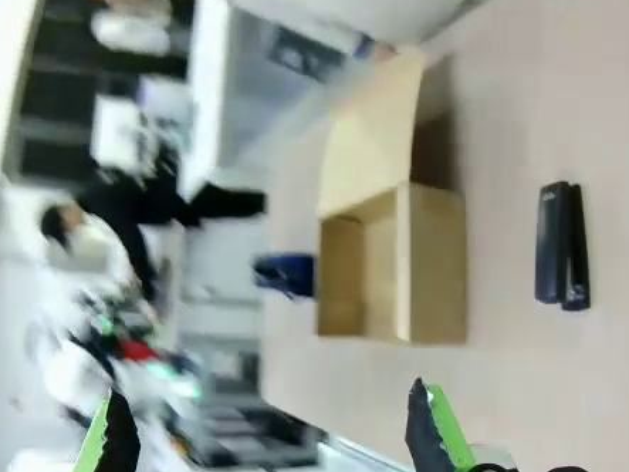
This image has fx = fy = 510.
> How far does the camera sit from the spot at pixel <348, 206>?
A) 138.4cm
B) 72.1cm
B
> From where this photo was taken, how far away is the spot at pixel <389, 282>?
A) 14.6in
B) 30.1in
B
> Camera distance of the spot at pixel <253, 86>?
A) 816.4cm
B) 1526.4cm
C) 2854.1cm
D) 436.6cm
D
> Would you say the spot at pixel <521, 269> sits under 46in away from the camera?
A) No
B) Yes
B
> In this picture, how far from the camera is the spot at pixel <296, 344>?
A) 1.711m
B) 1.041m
B
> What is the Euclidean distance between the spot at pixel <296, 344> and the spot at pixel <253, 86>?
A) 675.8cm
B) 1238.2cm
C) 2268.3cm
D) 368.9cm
D
